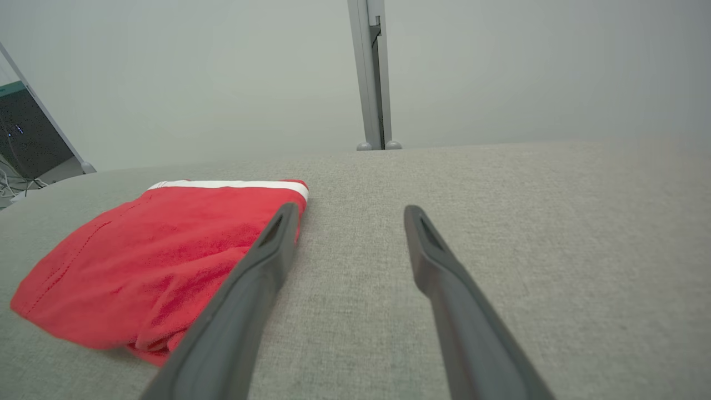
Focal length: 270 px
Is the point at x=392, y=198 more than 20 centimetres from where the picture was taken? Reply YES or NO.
YES.
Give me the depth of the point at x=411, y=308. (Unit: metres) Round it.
The camera is 0.16 metres from the point at x=411, y=308.
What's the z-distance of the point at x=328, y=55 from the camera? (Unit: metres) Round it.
0.57 metres from the camera.
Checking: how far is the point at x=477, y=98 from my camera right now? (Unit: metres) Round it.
Close to 0.56 metres.
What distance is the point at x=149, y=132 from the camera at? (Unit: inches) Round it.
About 30 inches.
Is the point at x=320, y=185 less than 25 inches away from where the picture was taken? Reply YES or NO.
YES.
